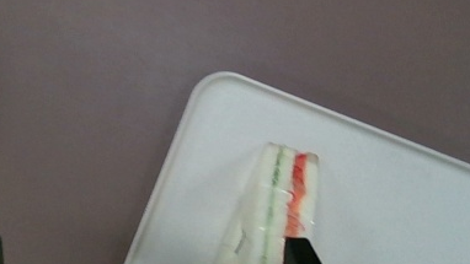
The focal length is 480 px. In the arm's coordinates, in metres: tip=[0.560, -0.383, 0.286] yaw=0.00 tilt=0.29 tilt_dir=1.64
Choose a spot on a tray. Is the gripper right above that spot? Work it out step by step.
Tray: at (421, 231)
Spot straight below the gripper: (174, 184)
Offset right in the image ≈ 0.224 m
Offset up in the image ≈ -0.044 m
Image right, in the arm's axes = (cos(yaw), sin(yaw)) = (cos(0.00), sin(0.00)) = (1.000, 0.000)
Image up, in the arm's axes = (-sin(yaw), cos(yaw)) = (0.000, 1.000)
Move = offset right × image right + offset up × image up = 0.224 × (1.000, 0.000) + (-0.044) × (0.000, 1.000) = (0.224, -0.044) m
New position = tip + move = (0.560, -0.383) + (0.224, -0.044) = (0.784, -0.427) m
Distance to move = √(0.224² + (-0.044)²) = 0.228 m
Lined up (within 0.02 m)? 0.228 ≥ 0.02, so no
